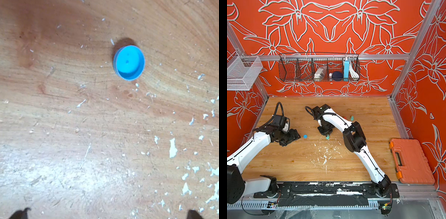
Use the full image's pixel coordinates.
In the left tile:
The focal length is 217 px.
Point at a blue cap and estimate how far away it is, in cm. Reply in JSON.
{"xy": [128, 62], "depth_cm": 18.3}
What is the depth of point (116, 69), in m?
0.17
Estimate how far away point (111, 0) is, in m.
0.17
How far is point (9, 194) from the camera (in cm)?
17.0
